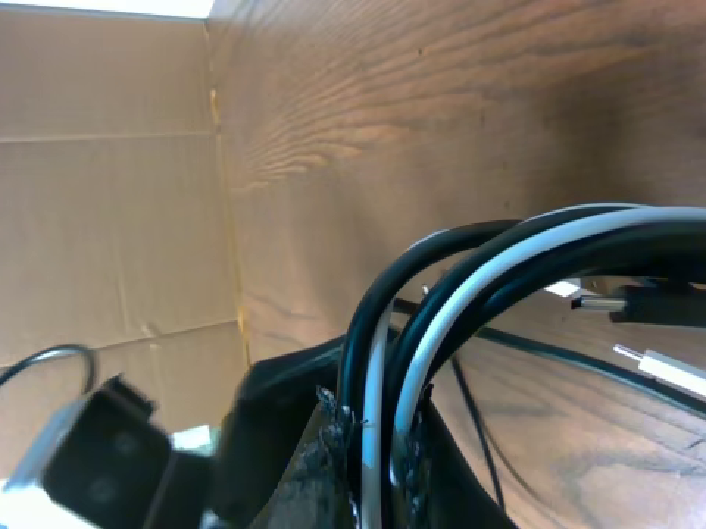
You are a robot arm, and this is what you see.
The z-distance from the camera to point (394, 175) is 38.9 cm.
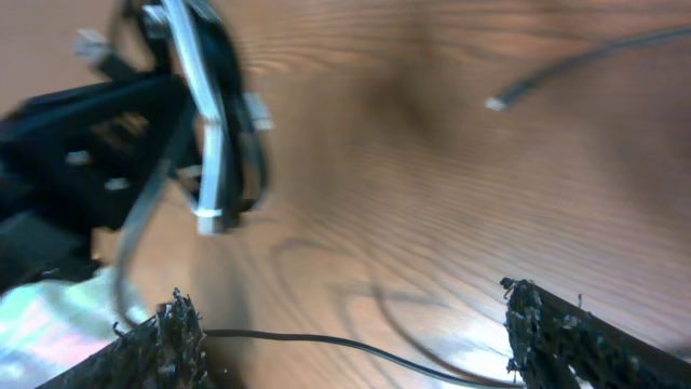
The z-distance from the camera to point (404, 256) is 27.4 cm.
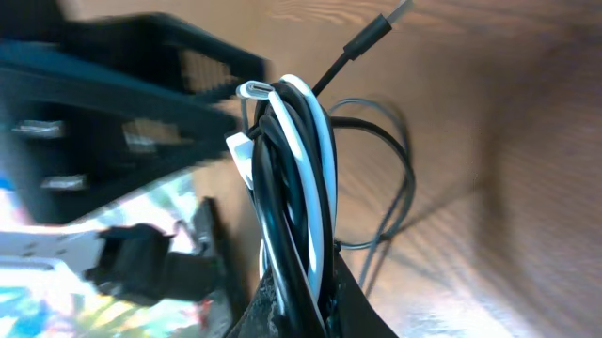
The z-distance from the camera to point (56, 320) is 101.7 cm.
